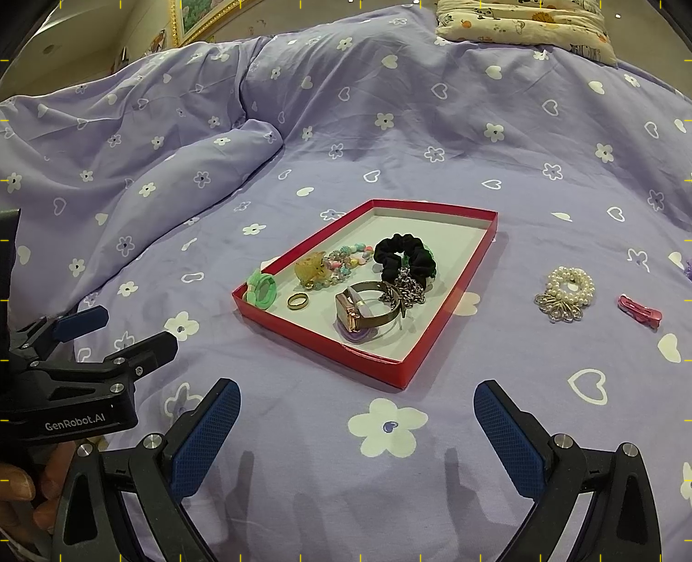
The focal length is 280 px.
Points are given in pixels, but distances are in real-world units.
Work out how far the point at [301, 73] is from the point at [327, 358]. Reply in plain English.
~74.8 centimeters
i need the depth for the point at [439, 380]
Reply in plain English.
I'd say 18.2 centimeters.
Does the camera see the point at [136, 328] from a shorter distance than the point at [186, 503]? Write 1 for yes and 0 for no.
0
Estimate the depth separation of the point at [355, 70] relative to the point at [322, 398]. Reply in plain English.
The point at [355, 70] is farther by 37.2 centimeters.
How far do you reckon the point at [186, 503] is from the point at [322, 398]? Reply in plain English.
About 11.4 centimeters, straight-line.
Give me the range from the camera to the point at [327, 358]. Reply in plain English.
I'd estimate 22.2 centimeters.
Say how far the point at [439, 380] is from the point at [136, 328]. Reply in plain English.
Around 37.4 centimeters.
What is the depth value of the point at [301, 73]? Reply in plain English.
It's roughly 61.4 centimeters from the lens.
